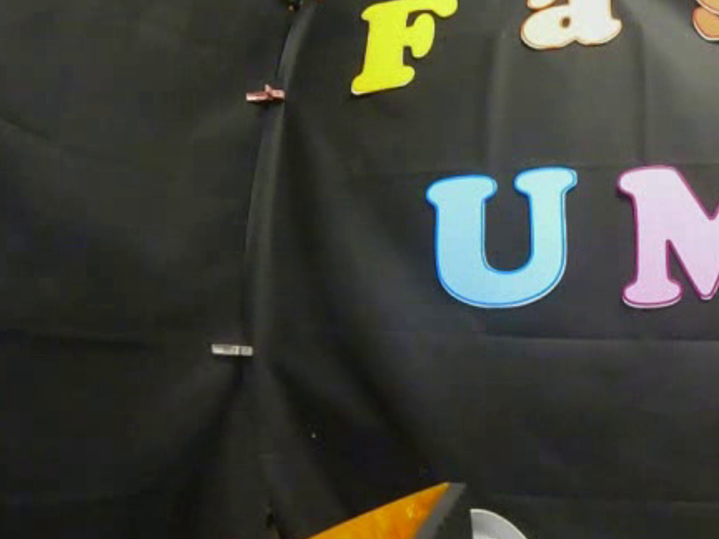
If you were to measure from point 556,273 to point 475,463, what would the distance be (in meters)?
0.494

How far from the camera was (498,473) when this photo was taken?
3.430 ft

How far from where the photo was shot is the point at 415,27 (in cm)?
144.0

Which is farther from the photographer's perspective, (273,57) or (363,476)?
(273,57)

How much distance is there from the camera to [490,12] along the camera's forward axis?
134.4 centimetres

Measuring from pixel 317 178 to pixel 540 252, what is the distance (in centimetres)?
63.0

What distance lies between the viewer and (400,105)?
136.8 centimetres

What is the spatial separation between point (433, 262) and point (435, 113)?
0.435 m

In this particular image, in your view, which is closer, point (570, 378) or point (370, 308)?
point (570, 378)

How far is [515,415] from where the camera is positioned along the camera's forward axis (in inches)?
41.06

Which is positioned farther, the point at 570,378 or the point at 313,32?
the point at 313,32

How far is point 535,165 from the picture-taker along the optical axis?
1.146 m

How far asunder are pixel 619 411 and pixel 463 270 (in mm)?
471

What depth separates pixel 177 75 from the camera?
1.266 m

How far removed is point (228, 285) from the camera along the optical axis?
1.364m

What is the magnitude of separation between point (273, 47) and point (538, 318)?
1245mm

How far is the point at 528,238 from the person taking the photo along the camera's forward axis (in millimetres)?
1107

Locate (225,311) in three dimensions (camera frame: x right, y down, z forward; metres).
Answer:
(-0.344, 0.115, 1.341)

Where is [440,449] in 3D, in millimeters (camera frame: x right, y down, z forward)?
(147, 443, 1121)

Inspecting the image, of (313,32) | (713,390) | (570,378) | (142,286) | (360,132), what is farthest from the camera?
(313,32)

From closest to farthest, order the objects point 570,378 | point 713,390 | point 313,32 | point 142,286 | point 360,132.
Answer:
1. point 713,390
2. point 570,378
3. point 142,286
4. point 360,132
5. point 313,32

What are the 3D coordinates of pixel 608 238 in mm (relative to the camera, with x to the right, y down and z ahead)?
(501, -73, 1022)

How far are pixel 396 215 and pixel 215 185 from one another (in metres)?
0.490
